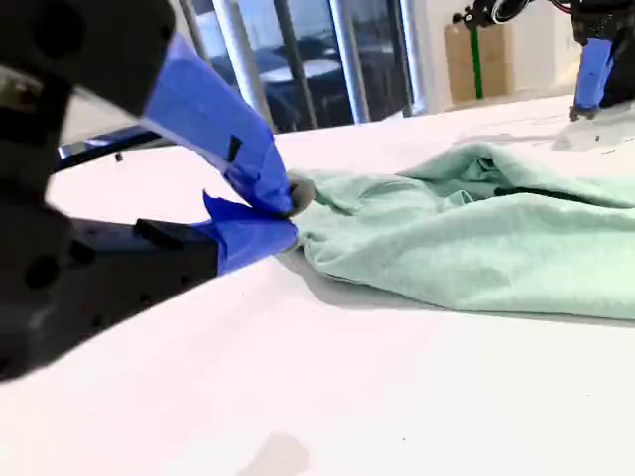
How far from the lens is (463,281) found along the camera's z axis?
0.193 meters

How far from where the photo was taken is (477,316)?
18.6cm

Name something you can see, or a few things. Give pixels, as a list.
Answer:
- shirt (476,238)
